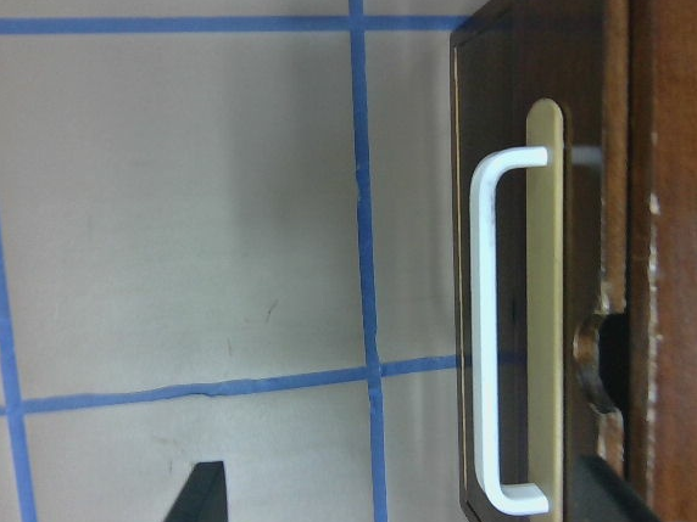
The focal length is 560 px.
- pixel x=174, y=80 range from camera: 366 mm
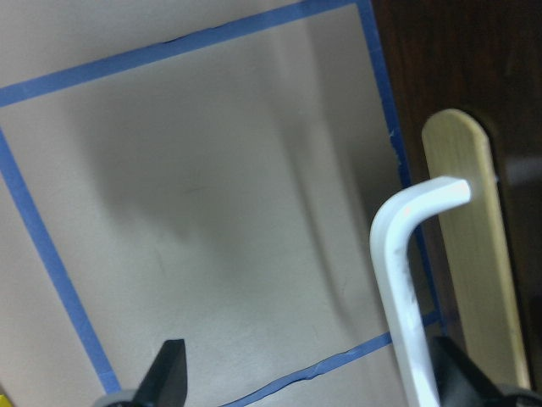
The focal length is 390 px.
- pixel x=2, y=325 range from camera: 241 mm
